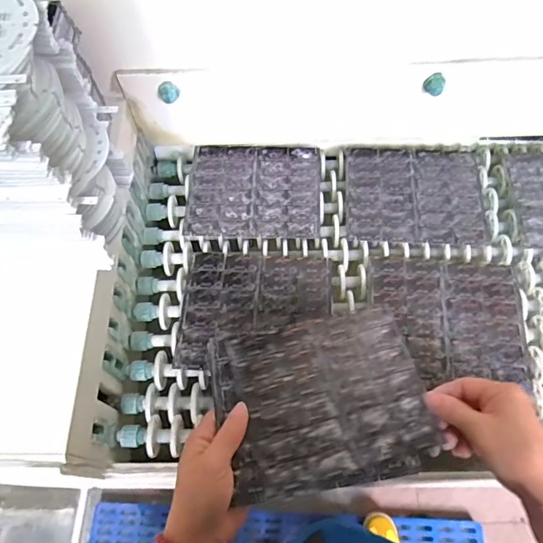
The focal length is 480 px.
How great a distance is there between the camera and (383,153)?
25.17 inches

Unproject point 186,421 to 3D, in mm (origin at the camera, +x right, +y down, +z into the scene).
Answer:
(-93, 165, 524)

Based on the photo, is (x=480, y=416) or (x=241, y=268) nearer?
(x=480, y=416)

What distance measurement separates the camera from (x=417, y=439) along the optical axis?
16.77 inches

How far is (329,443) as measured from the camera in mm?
425

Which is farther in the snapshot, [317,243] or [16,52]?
[317,243]

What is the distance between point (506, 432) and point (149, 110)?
51.3 cm

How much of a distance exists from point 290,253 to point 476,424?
0.275m

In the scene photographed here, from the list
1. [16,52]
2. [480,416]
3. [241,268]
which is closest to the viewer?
[16,52]

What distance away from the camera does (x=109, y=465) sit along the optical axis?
1.598 feet

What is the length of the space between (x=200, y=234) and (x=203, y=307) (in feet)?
0.325

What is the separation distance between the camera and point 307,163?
635 mm

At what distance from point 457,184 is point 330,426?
0.359m

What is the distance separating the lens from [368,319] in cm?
48.3

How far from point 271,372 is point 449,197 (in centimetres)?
33.0

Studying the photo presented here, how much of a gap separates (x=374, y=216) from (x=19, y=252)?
0.398 metres

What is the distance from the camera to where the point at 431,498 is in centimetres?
131.0

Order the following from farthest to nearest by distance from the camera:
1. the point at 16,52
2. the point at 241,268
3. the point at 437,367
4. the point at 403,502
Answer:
1. the point at 403,502
2. the point at 241,268
3. the point at 437,367
4. the point at 16,52

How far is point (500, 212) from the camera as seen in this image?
0.614 meters

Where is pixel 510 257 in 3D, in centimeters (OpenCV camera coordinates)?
(28.8, -1.6, 57.8)

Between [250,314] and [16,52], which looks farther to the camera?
[250,314]

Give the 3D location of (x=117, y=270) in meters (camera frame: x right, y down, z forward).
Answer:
(-0.170, -0.001, 0.528)

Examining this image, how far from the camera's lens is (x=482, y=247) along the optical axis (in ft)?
1.920
